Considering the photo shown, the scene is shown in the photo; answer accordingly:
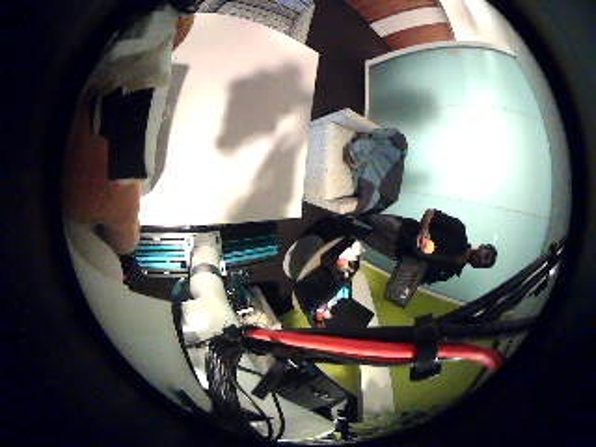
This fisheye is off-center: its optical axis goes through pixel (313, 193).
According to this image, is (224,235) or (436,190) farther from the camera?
(436,190)

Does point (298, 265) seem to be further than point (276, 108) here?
Yes

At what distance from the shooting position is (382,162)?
49.27 inches

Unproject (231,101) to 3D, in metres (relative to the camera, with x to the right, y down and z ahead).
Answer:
(-0.268, -0.283, 0.353)

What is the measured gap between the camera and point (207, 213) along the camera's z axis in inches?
14.17

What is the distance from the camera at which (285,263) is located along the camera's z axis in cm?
144.3

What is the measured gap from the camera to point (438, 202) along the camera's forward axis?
133.1 cm

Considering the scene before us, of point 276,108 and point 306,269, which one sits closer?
point 276,108

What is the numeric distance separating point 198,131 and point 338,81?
2.06 m

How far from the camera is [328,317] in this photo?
746mm

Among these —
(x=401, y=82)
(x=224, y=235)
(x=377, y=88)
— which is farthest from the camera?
(x=377, y=88)

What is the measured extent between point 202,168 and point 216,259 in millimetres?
287

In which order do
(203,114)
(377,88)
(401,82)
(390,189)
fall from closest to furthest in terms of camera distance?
(203,114) < (390,189) < (401,82) < (377,88)

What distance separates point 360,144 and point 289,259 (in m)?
1.41

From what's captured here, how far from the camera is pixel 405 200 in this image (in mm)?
1689

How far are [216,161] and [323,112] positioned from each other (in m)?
1.56

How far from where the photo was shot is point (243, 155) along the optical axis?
0.41 metres

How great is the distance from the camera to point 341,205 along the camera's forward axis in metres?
1.03

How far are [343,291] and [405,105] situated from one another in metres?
2.40

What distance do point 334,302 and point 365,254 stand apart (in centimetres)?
153.9

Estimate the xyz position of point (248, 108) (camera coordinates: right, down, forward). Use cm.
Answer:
(-22.3, -27.0, 39.3)

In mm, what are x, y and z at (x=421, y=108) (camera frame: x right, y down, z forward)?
(1448, -1110, 1425)

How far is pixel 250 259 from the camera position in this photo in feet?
1.66
